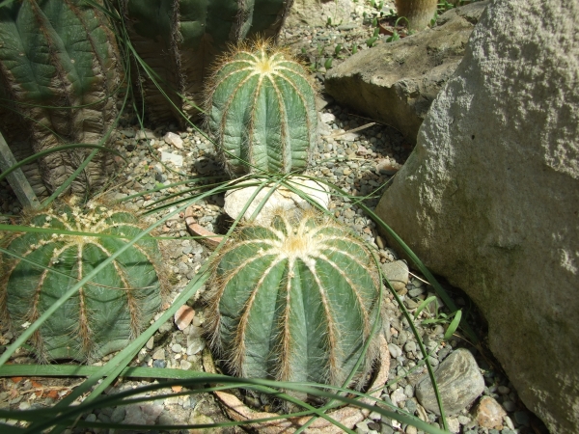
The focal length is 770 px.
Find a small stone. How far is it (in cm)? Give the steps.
Position in the image: (453, 384)
Edge pixels: (425, 407), (476, 363)
Size in the image = √((476 - 425)² + (407 - 363)²) = 67 px
Actual size ≈ 7.0 cm
Depth = focal length · actual size / size in the image = 770 · 7.0 / 67 = 80.4 cm
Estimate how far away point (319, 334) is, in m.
0.70
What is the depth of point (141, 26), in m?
1.04
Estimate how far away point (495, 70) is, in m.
0.77
